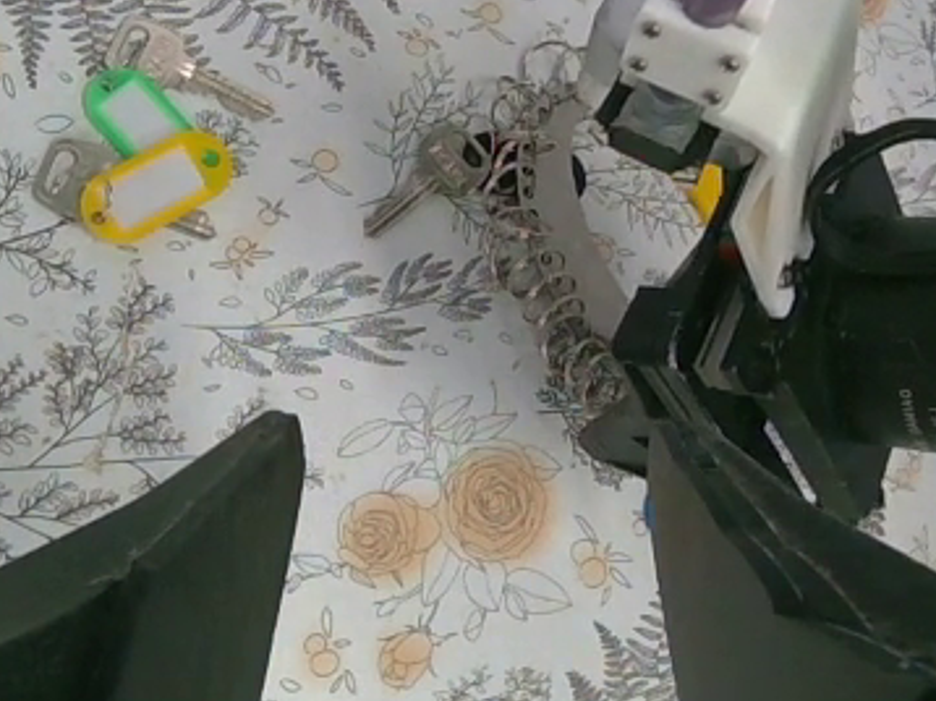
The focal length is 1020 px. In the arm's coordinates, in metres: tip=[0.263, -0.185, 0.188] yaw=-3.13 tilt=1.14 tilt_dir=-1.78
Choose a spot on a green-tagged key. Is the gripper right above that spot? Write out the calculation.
Green-tagged key: at (132, 111)
Where the gripper would land: (230, 489)
Gap right in the image: about -0.037 m
Gap up in the image: about 0.112 m
Image right, in the arm's axes = (cos(yaw), sin(yaw)) = (cos(-3.13), sin(-3.13)) = (-1.000, -0.012)
Image up, in the arm's axes = (-sin(yaw), cos(yaw)) = (0.012, -1.000)
Move = gap right * image right + gap up * image up = -0.037 * (-1.000, -0.012) + 0.112 * (0.012, -1.000) = (0.038, -0.112) m
Goal = tip + move = (0.263, -0.185) + (0.038, -0.112) = (0.301, -0.297) m
Distance to move = sqrt(0.038^2 + (-0.112)^2) = 0.118 m
Lined up (within 0.02 m)? 0.118 >= 0.02, so no
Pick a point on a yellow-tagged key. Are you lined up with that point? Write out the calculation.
Yellow-tagged key: at (166, 181)
Where the gripper would land: (230, 489)
Gap right in the image: about -0.025 m
Gap up in the image: about 0.091 m
Image right, in the arm's axes = (cos(yaw), sin(yaw)) = (cos(-3.13), sin(-3.13)) = (-1.000, -0.012)
Image up, in the arm's axes = (-sin(yaw), cos(yaw)) = (0.012, -1.000)
Move = gap right * image right + gap up * image up = -0.025 * (-1.000, -0.012) + 0.091 * (0.012, -1.000) = (0.026, -0.091) m
Goal = tip + move = (0.263, -0.185) + (0.026, -0.091) = (0.289, -0.276) m
Distance to move = sqrt(0.026^2 + (-0.091)^2) = 0.095 m
Lined up (within 0.02 m)? 0.095 >= 0.02, so no
